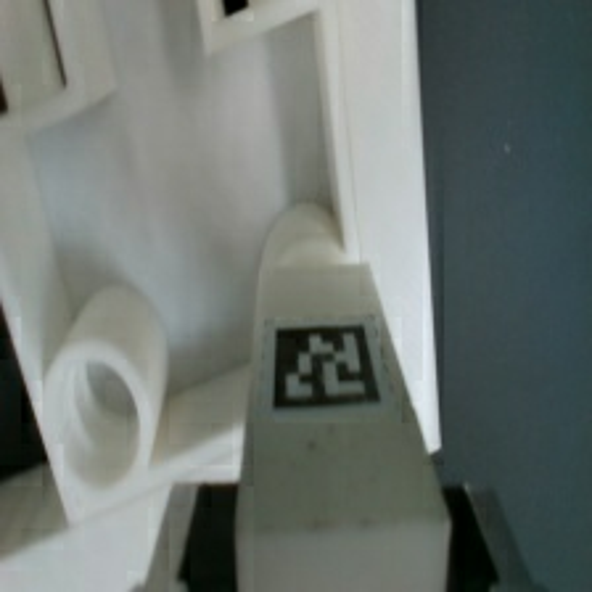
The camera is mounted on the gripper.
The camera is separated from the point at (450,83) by 14.7 centimeters.
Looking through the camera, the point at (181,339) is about 15.3 centimeters away.
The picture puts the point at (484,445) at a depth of 18.1 centimeters.
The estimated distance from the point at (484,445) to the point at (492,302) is 3.8 centimeters.
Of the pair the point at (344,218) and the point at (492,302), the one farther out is the point at (492,302).
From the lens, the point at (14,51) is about 11.5 centimeters away.
